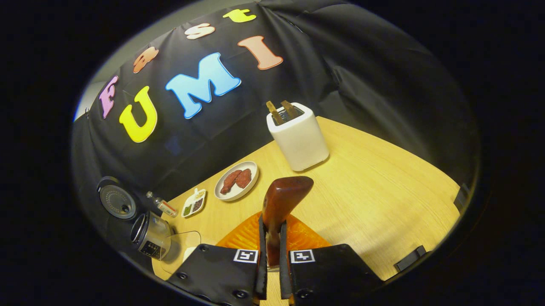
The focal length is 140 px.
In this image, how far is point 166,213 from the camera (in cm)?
46.9

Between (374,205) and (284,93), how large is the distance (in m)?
0.772

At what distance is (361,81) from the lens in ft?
1.709

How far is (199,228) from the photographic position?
14.59 inches

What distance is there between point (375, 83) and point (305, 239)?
0.782 m

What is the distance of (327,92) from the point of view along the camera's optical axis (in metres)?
0.752

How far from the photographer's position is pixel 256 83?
671 millimetres

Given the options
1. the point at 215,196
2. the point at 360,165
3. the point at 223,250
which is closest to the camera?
the point at 223,250

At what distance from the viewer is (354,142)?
367mm

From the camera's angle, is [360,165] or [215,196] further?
[215,196]

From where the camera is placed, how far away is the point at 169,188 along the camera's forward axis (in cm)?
72.5

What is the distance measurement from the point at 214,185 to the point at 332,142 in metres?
0.543

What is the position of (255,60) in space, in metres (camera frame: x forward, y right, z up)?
(0.608, -0.105, 0.630)

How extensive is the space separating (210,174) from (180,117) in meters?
0.442

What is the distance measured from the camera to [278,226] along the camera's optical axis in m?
0.105

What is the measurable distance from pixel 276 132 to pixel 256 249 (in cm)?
27.1

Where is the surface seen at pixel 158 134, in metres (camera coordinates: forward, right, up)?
(0.588, -0.688, 0.142)

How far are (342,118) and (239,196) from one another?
0.823 metres

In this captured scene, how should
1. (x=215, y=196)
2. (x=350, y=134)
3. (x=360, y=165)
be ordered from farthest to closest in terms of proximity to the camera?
(x=215, y=196) > (x=350, y=134) > (x=360, y=165)

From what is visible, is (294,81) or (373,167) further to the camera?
(294,81)

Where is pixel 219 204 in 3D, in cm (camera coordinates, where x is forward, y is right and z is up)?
(44.4, -19.5, -20.4)

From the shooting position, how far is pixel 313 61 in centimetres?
63.7
